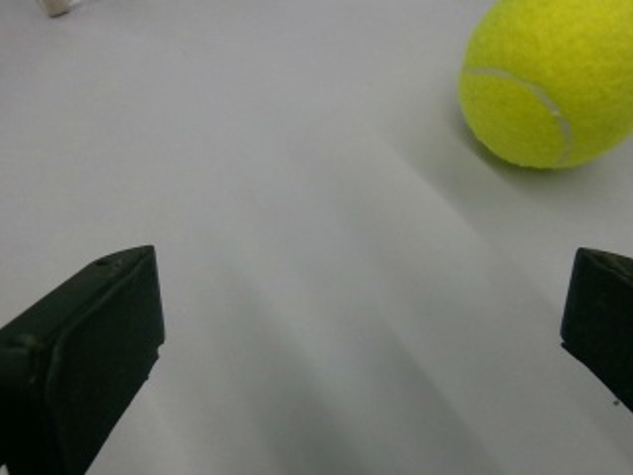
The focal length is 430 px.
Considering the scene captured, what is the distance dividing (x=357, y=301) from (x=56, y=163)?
136mm

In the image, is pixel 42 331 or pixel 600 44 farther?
pixel 600 44

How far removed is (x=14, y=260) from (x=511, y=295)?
0.177 metres

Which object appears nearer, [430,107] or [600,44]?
[600,44]

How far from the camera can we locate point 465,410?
12.8 centimetres

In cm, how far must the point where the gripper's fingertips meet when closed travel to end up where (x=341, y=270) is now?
4.1

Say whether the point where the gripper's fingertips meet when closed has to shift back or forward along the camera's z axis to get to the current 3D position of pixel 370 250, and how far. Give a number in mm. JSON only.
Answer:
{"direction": "forward", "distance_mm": 44}

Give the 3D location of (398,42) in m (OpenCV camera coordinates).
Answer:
(0.041, -0.097, 0.213)

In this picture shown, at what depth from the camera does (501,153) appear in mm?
159

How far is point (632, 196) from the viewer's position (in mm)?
164

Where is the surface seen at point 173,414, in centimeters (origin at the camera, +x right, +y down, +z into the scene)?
(-4.3, 5.3, 13.0)

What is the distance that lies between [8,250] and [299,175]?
0.111 m

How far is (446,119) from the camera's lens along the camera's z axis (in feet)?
0.612

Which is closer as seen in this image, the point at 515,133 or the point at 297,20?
the point at 515,133

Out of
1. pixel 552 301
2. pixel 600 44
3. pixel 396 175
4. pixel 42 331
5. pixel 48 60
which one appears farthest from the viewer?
pixel 48 60

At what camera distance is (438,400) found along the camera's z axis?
13.0 centimetres

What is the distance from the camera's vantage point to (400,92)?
0.641ft

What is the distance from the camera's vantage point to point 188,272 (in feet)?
0.502

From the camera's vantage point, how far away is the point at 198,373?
0.446ft

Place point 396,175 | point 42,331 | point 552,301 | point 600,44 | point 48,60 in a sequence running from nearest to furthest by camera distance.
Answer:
point 42,331 < point 600,44 < point 552,301 < point 396,175 < point 48,60

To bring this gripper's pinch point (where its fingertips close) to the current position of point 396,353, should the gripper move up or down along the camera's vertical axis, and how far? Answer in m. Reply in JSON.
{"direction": "down", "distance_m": 0.031}

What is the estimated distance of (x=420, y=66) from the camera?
20.4 centimetres

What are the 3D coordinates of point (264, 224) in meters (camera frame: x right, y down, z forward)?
(-0.020, -0.005, 0.162)

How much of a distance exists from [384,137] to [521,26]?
0.066m

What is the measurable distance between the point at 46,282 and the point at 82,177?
4.6 centimetres

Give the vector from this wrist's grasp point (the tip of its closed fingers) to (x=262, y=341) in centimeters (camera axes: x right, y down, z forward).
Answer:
(-2.9, 2.7, 2.8)

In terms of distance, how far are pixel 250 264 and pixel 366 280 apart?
0.137 ft
